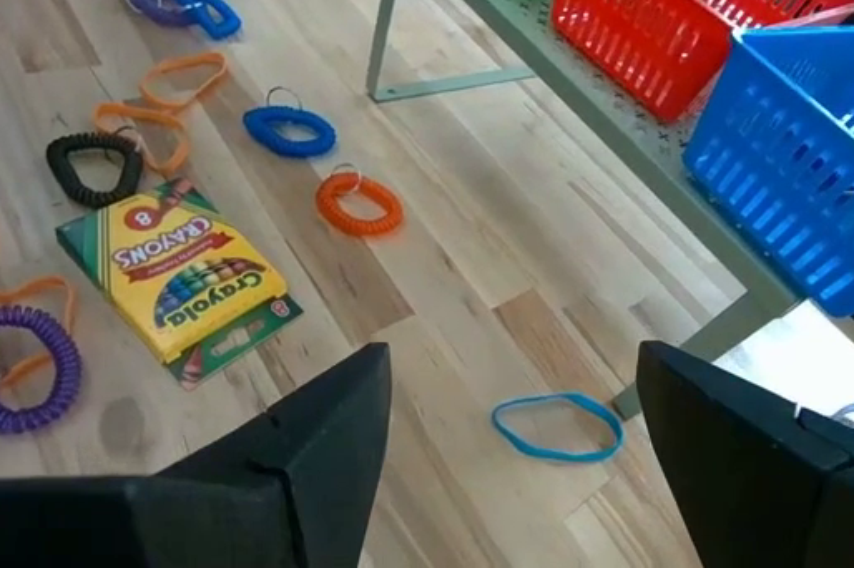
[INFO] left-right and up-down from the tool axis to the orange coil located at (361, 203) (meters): 0.09 to the left and 0.03 down
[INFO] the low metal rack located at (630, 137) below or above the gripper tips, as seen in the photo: above
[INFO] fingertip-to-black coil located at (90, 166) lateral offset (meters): 0.24 to the left
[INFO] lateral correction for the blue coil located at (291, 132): left
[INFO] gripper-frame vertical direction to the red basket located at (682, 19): up
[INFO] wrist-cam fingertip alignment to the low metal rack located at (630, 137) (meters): 0.06 to the right and 0.02 up
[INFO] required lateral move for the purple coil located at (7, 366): left
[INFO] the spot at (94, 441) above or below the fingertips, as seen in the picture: below
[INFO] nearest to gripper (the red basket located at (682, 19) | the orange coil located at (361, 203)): red basket
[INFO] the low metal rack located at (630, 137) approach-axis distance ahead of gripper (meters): 0.16
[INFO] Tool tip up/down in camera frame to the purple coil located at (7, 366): down
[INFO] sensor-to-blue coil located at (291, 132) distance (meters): 0.38
